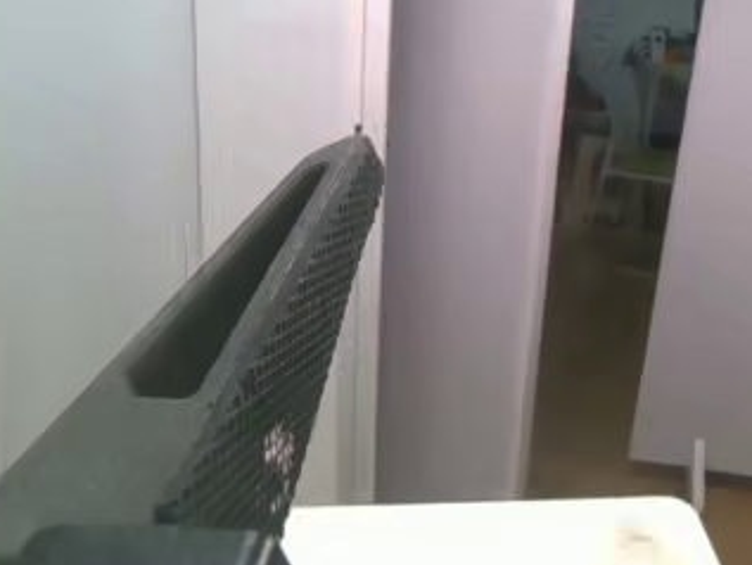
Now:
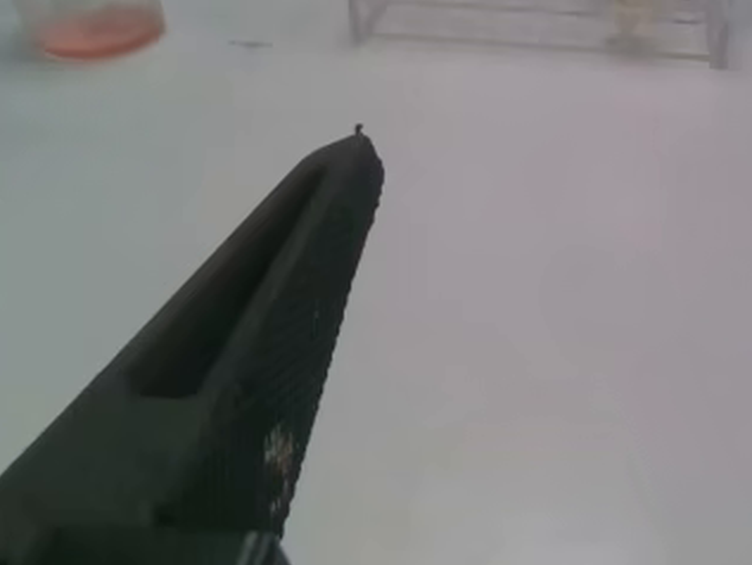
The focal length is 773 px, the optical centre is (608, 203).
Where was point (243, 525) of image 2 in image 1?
on the gripper
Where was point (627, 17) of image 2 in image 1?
out of view
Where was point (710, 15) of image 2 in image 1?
out of view
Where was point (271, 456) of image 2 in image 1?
on the gripper
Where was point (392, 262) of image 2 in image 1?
out of view
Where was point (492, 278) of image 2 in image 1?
out of view
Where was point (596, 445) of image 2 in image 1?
out of view
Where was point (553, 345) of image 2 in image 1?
out of view
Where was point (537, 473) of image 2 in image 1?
out of view
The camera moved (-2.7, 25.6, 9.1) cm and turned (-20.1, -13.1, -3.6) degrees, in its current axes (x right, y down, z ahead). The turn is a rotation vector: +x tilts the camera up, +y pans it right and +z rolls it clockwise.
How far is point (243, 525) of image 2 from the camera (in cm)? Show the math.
In image 1: it moves with the camera, so can't triangulate
Depth by eye ≈ 7.7 cm
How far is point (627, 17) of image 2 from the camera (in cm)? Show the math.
In image 1: out of view, so can't triangulate
Depth by eye ≈ 48.3 cm
